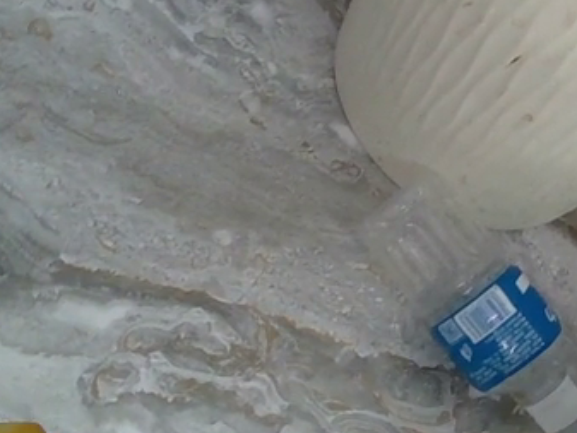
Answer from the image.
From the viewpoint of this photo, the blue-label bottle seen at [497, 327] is 348mm away.
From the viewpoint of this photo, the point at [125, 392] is 347mm away.
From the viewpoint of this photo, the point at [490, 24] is 298mm away.
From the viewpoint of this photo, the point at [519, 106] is 321mm away.
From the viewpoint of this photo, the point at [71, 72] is 411mm away.
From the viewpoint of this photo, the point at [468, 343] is 356mm away.
